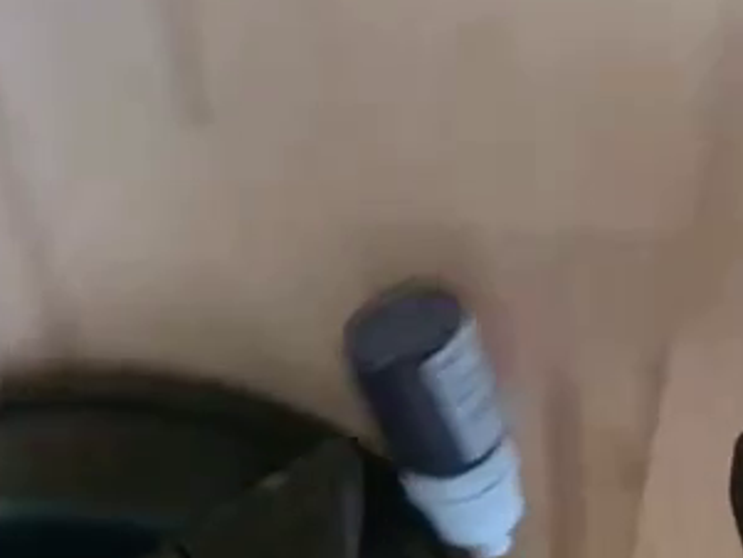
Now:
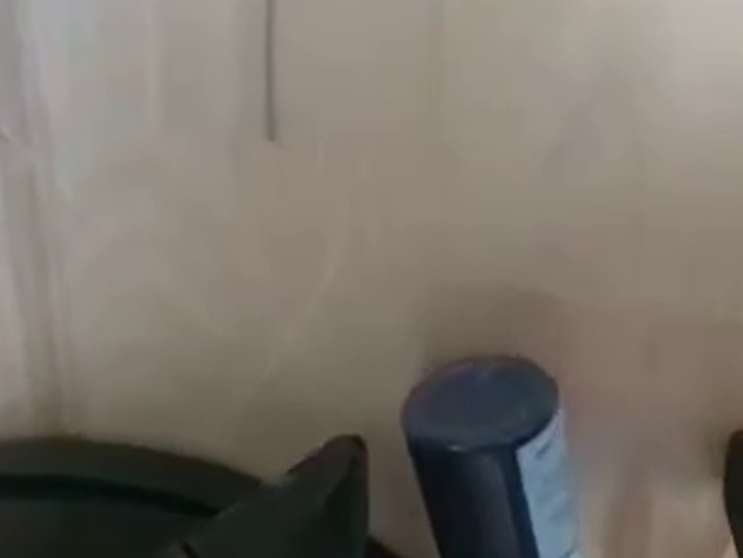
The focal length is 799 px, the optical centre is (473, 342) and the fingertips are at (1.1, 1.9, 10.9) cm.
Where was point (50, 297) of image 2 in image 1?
[51, 265]
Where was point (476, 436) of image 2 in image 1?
[392, 355]
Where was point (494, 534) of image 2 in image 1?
[424, 434]
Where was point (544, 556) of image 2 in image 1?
[469, 450]
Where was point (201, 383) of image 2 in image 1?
[183, 317]
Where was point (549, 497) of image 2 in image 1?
[466, 396]
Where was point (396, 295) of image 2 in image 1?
[327, 235]
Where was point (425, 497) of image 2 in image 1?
[370, 403]
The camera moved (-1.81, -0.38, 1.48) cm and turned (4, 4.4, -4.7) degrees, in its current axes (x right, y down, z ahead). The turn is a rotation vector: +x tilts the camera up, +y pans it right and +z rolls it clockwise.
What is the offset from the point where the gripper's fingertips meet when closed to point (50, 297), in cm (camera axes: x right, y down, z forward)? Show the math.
In image 1: (51, 265)
Lens distortion: small
With the camera's turn undone = (51, 265) rotated by (-4, -4.4, 4.7) degrees = (-22, 281)
Parallax in x = -22 − 50 = -72 px
Pixels from centre = -22 − 473 = -495 px
Depth = (focal length × move right − pixels from centre × move ahead) ÷ parallax = (799 × (-1.81) − (-495) × 1.48) ÷ (-72) = (-1446.19 − (-732.6)) ÷ (-72) = -713.59 ÷ (-72) = 9.9 cm
Right of the camera = (x − centre x) × depth ÷ focal length = (50 − 473) × 9.9 ÷ 799 = -5.2 cm
Down from the camera = (y − centre y) × depth ÷ focal length = (297 − 342) × 9.9 ÷ 799 = -0.6 cm
From the fingertips = (right, down, depth) − fingertips = (-5.2, -0.6, 9.9) − (1.1, 1.9, 10.9) = (-6.3, -2.5, -1.0) cm
Between the fingers? no
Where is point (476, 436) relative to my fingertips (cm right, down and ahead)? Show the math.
In image 1: (392, 355)
Lens distortion: small
With the camera's turn undone = (392, 355) rotated by (-4, -4.4, 4.7) degrees = (326, 402)
Parallax in x = 326 − 476 = -150 px
Pixels from centre = 326 − 473 = -147 px
Depth = (focal length × move right − pixels from centre × move ahead) ÷ parallax = (799 × (-1.81) − (-147) × 1.48) ÷ (-150) = (-1446.19 − (-217.56)) ÷ (-150) = -1228.63 ÷ (-150) = 8.2 cm
Right of the camera = (x − centre x) × depth ÷ focal length = (476 − 473) × 8.2 ÷ 799 = 0.0 cm
Down from the camera = (y − centre y) × depth ÷ focal length = (436 − 342) × 8.2 ÷ 799 = 1.0 cm
From the fingertips = (right, down, depth) − fingertips = (0.0, 1.0, 8.2) − (1.1, 1.9, 10.9) = (-1.1, -0.9, -2.7) cm
Between the fingers? maybe
